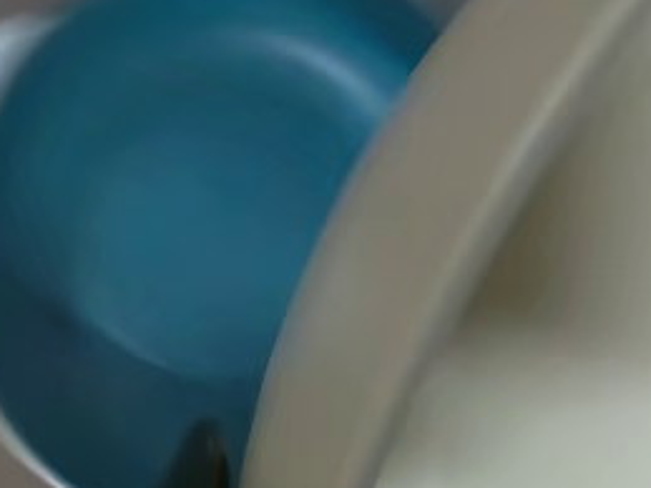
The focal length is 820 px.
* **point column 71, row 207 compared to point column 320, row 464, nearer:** Point column 320, row 464.
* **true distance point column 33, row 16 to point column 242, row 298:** 5.5 inches.
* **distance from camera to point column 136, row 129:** 11.8 inches.
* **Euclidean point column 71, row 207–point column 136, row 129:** 1.5 inches.
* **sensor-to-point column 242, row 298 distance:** 12.7 inches.
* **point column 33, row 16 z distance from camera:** 12.1 inches.
